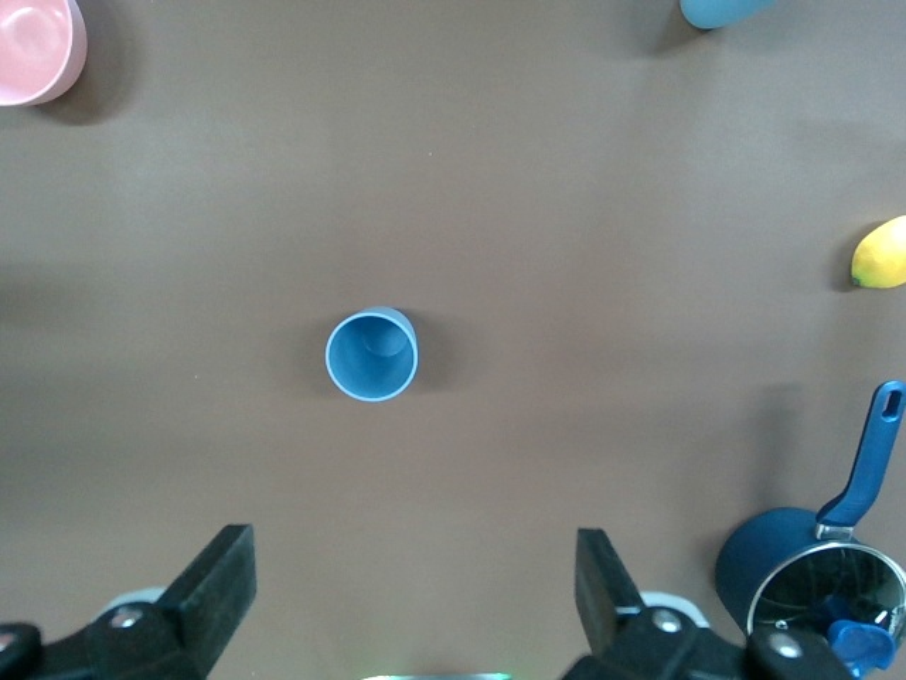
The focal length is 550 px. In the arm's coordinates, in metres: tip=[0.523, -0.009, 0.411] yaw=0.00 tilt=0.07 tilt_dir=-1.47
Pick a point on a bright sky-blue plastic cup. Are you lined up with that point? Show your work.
Bright sky-blue plastic cup: pixel (373, 347)
Where the gripper would land: (439, 327)
Gap right in the picture: about -0.069 m
Gap up in the picture: about -0.020 m
Picture right, in the arm's axes = (cos(yaw), sin(yaw)) = (cos(0.00), sin(0.00)) = (1.000, 0.000)
Picture up, in the arm's axes = (-sin(yaw), cos(yaw)) = (0.000, 1.000)
Move = gap right * picture right + gap up * picture up = -0.069 * (1.000, 0.000) + (-0.020) * (0.000, 1.000) = (-0.069, -0.020) m
Goal = tip + move = (0.523, -0.009) + (-0.069, -0.020) = (0.454, -0.029) m
Distance to move = sqrt((-0.069)^2 + (-0.020)^2) = 0.072 m
Lined up (within 0.02 m)? 0.072 >= 0.02, so no
